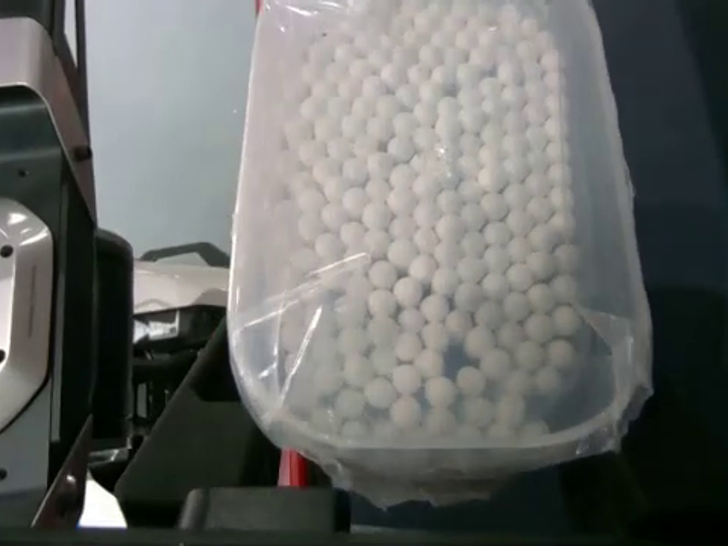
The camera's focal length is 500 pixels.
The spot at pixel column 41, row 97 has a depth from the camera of 30.9 cm.
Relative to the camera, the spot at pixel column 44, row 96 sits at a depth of 31.1 cm.
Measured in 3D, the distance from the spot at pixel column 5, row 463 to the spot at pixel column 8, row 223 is 13.4 cm.
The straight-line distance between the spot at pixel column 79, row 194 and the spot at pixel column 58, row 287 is 6.7 cm.
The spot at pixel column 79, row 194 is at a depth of 32.7 cm.
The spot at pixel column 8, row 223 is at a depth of 29.2 cm.
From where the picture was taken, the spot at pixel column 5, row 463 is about 27.5 cm away.
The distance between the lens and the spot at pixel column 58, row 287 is 29.6 cm.
